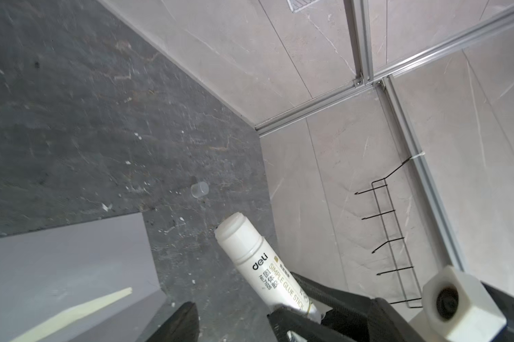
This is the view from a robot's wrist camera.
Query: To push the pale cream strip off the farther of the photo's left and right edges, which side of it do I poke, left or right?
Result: left
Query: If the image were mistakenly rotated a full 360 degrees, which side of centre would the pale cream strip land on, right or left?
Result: left
